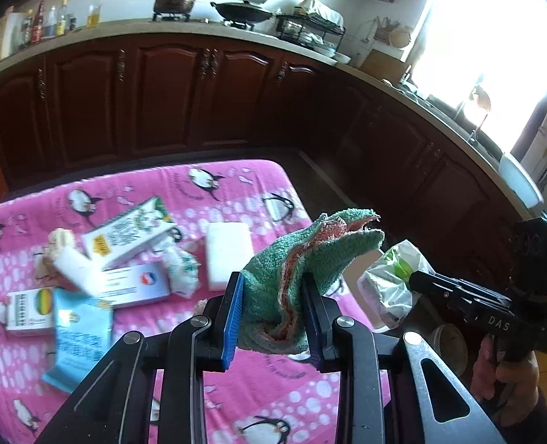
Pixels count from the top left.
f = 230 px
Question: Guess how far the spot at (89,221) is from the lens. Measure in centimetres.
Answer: Around 24.1 cm.

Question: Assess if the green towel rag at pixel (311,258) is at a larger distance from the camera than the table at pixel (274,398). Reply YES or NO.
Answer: NO.

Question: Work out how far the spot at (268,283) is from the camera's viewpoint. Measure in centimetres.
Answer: Around 11.4 cm.

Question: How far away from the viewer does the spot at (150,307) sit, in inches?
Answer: Around 8.9 in.

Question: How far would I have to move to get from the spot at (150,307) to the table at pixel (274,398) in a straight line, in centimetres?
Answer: Around 17.7 cm.

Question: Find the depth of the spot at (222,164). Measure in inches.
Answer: Around 14.3 in.

